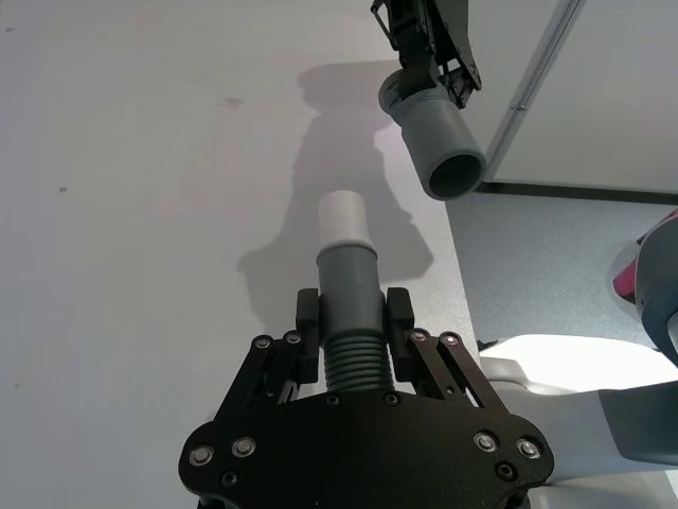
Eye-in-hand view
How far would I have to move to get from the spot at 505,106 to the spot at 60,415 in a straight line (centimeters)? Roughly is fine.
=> I'd say 120 centimeters.
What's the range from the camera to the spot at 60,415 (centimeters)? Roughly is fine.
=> Maybe 22 centimeters.
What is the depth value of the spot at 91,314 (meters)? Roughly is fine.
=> 0.25 meters or so.
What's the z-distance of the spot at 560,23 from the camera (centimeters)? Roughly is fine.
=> That's 94 centimeters.
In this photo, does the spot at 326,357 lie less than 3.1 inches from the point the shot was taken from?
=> no
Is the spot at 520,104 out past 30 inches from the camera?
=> yes
